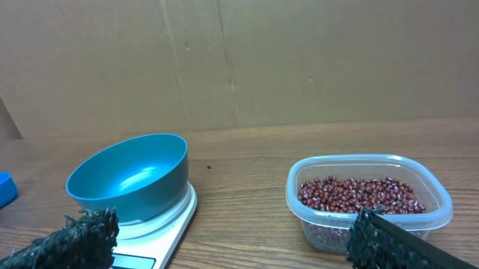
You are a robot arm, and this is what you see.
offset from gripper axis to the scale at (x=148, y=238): left 11.6 cm, then down 18.3 cm
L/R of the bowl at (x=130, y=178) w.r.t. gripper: left
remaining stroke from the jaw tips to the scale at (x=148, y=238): 15.5 cm
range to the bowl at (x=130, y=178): 40.7 cm
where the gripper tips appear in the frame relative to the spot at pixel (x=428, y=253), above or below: above
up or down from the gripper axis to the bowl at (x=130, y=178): down
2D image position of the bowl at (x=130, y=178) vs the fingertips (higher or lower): higher
